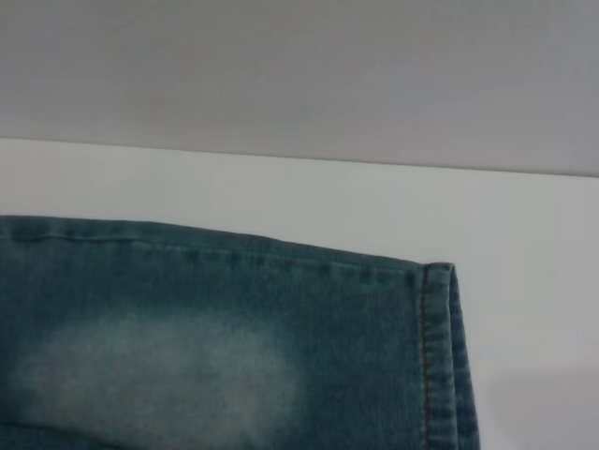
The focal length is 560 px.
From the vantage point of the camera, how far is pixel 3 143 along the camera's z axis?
47.4cm
